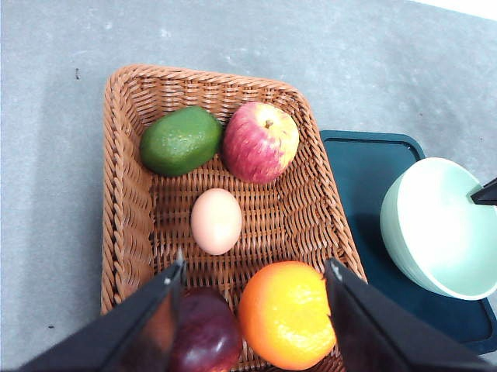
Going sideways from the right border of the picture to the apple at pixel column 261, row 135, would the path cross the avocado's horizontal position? no
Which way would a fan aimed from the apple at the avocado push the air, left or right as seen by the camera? left
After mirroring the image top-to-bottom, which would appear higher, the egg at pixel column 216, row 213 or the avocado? the egg
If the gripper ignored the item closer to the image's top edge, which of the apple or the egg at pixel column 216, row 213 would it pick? the egg
